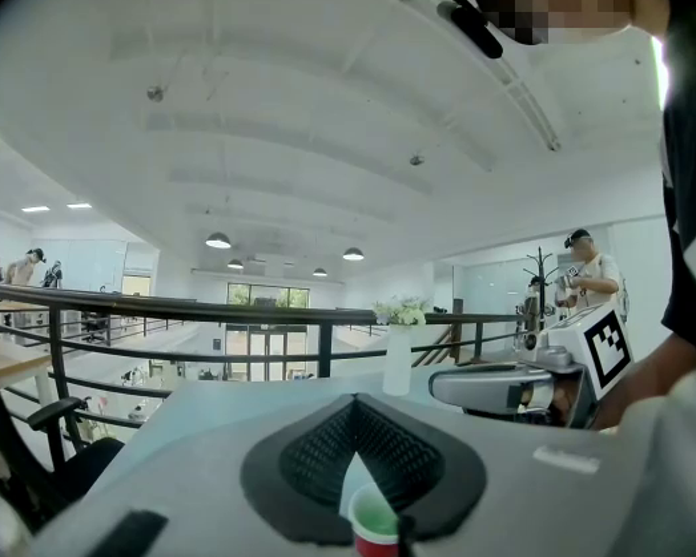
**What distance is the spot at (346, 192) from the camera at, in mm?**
4332 millimetres

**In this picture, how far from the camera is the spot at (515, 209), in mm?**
2808 millimetres

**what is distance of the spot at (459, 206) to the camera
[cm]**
378.5 centimetres

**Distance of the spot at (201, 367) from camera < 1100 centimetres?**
yes

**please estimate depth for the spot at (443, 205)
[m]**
4.096 metres

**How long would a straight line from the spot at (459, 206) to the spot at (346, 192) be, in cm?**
242.4 centimetres

